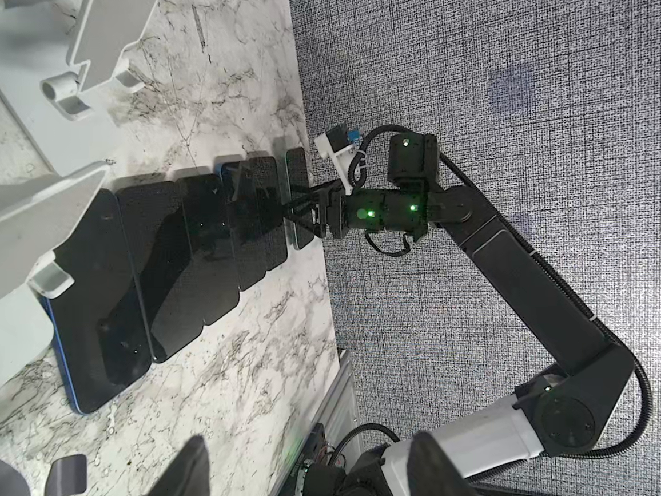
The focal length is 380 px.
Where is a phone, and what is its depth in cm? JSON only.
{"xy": [103, 347], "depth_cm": 28.7}
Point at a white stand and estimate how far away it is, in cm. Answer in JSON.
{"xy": [19, 28], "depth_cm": 24.5}
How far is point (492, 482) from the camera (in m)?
0.790
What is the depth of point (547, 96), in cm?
62.6
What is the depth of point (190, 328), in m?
0.378
